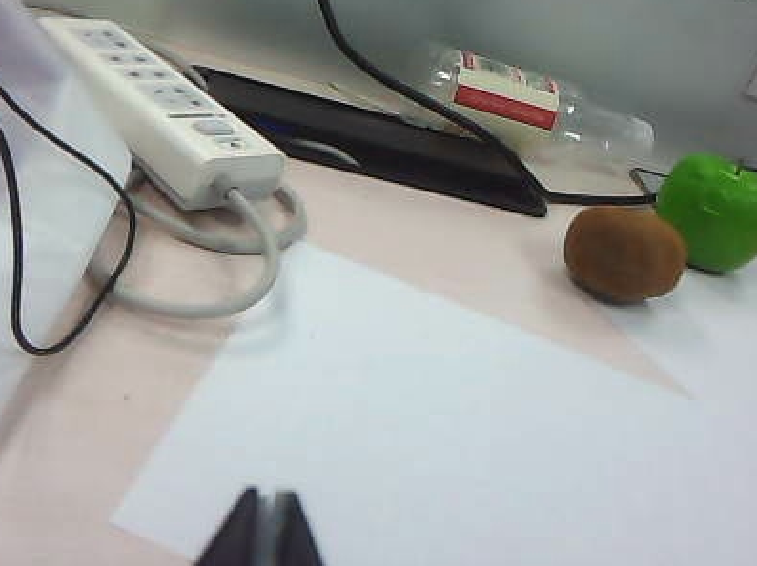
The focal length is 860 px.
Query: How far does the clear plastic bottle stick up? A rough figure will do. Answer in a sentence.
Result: I'd say 6 centimetres.
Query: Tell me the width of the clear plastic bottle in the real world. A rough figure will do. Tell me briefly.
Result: About 6 centimetres.
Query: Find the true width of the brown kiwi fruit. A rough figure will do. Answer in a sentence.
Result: It's about 7 centimetres across.
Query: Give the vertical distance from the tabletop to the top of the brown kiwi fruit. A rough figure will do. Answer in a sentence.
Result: It reaches 5 centimetres.
